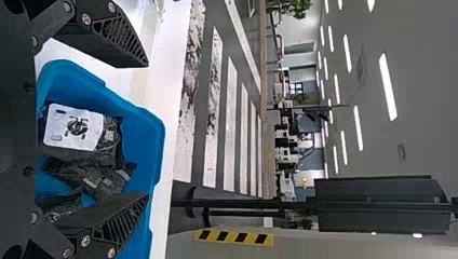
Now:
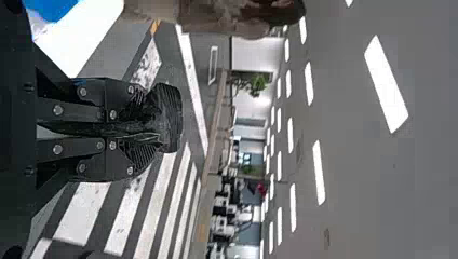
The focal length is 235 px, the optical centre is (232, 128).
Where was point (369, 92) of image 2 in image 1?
out of view
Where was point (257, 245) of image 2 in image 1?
[322, 167]
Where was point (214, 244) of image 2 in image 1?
[281, 171]
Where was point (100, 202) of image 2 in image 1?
[191, 149]
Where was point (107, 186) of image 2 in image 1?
[192, 135]
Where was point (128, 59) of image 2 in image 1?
hidden
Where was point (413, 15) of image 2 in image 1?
out of view
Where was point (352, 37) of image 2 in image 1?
out of view
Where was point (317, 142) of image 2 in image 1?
[382, 55]
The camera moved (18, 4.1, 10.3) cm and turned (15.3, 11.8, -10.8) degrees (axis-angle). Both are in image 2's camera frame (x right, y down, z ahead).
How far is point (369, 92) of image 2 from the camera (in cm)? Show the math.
In image 1: out of view, so can't triangulate
Depth by eye: about 297.7 cm
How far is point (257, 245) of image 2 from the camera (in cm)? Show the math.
In image 1: (322, 167)
Lens distortion: small
With the camera's turn undone = (322, 167) rotated by (-15.3, -11.8, 10.8) degrees = (260, 245)
Parallax in x = 260 - 257 = 3 px, too small to triangulate
Depth by eye: about 1241.6 cm
